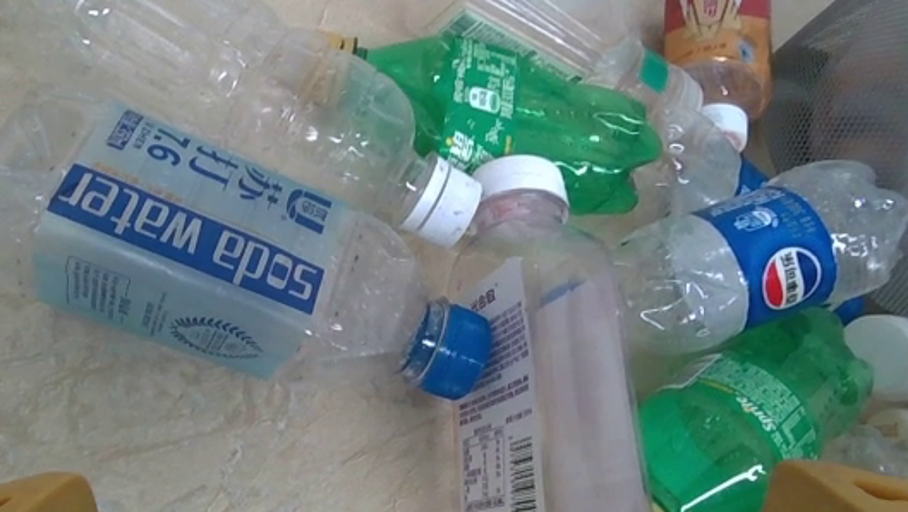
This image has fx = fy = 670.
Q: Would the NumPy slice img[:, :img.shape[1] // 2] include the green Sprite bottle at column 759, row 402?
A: no
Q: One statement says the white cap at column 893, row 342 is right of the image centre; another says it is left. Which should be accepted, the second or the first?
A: the first
